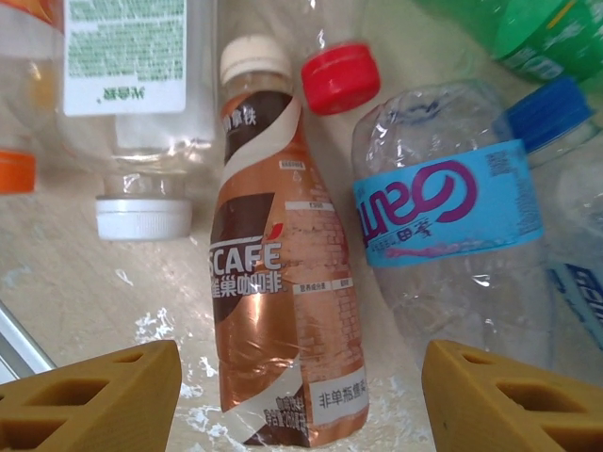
Operator: If a tape measure were stretched from the white-labelled bottle near 132,75 to the brown coffee bottle near 283,311, which way would it unroll in the image, right or left? Answer in JSON.
Robot: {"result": "right"}
Operator: If the photo is revealed on screen with an upward wipe, which of the white-labelled bottle near 132,75 or the brown coffee bottle near 283,311 shows up first? Answer in JSON.
Robot: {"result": "the brown coffee bottle"}
Operator: If a push sent the white-labelled bottle near 132,75 sliding toward the brown coffee bottle near 283,311, which direction would it head from the camera's viewpoint, right or left? Answer in JSON.
Robot: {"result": "right"}
